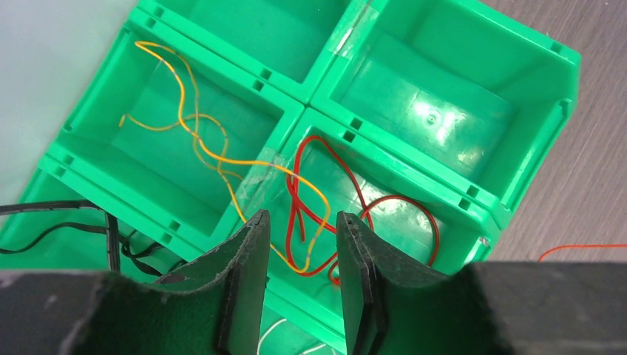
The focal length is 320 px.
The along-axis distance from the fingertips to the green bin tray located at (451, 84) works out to 17 cm.
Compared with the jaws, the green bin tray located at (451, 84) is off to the right.
